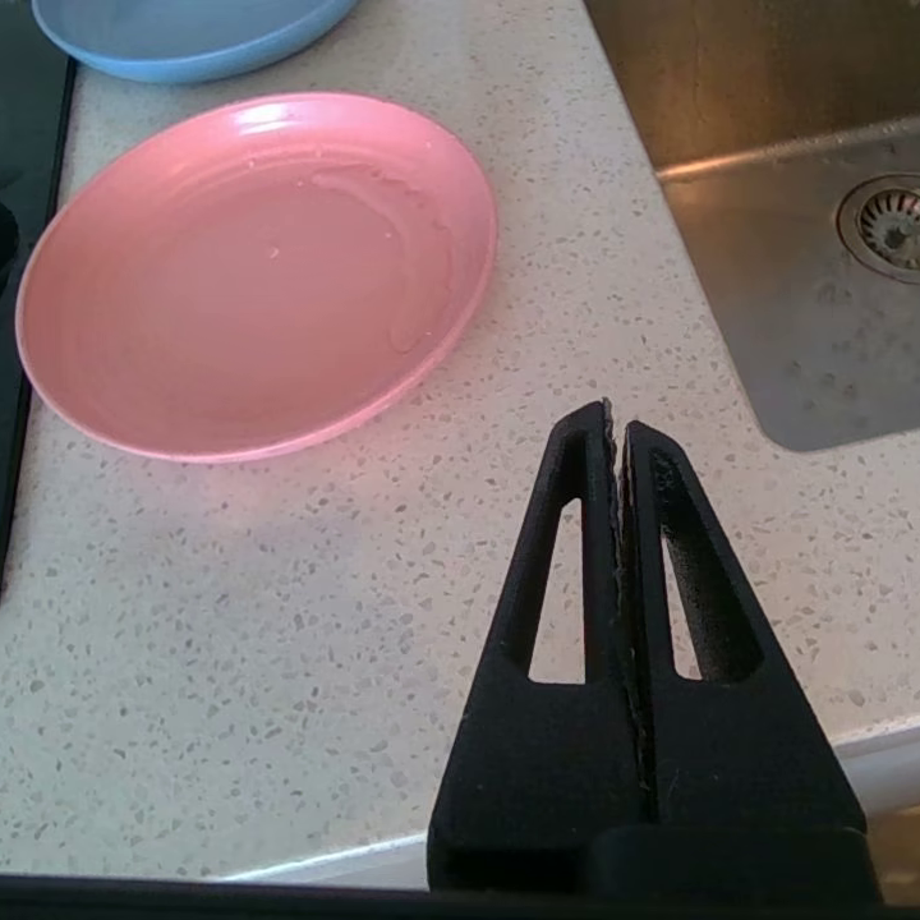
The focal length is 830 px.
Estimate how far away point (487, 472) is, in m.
0.31
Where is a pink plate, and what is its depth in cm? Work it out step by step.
Pixel: (258, 274)
Endpoints: (29, 378), (487, 181)
Span in the image = sqrt((487 - 29)**2 + (378 - 181)**2) = 499 px
Physical span ~ 19.8 cm
Distance = focal length * physical span / span in the image = 830 * 19.8 / 499 = 32.9 cm
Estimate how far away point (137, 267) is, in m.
0.37
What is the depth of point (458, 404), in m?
0.33
